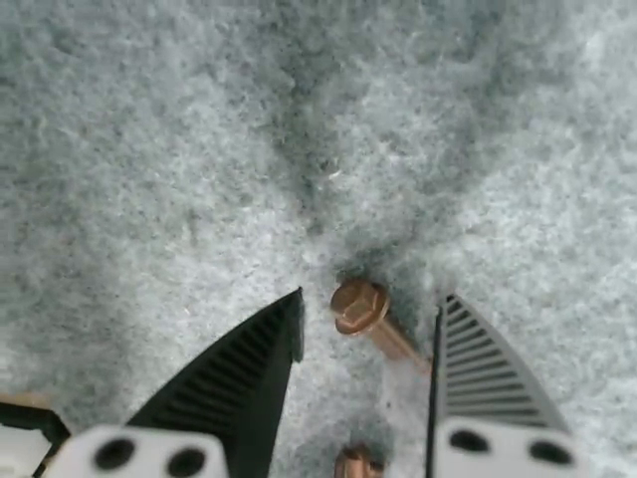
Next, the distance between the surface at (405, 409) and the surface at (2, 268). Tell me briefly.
A string stretched from the surface at (405, 409) to the surface at (2, 268) would measure 14.8 centimetres.

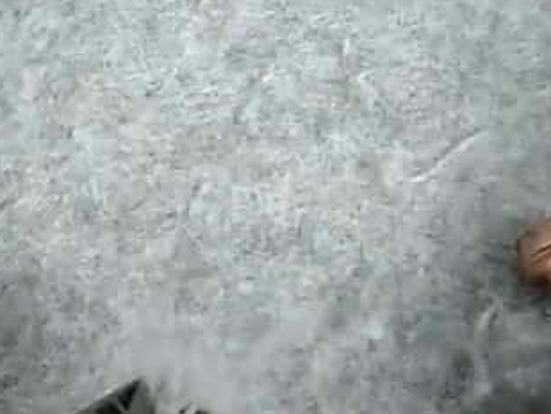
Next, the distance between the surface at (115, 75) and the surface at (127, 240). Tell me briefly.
A string stretched from the surface at (115, 75) to the surface at (127, 240) would measure 5.2 centimetres.

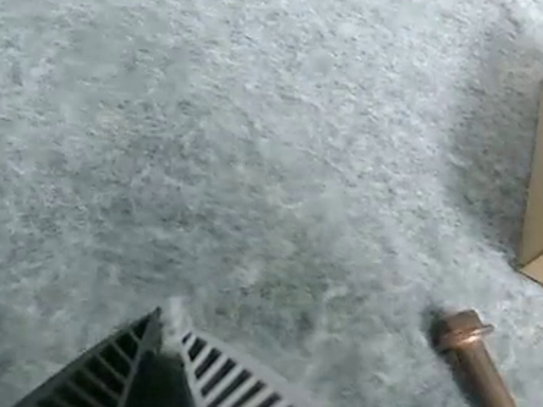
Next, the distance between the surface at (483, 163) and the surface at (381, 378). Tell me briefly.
A string stretched from the surface at (483, 163) to the surface at (381, 378) would measure 13.5 centimetres.

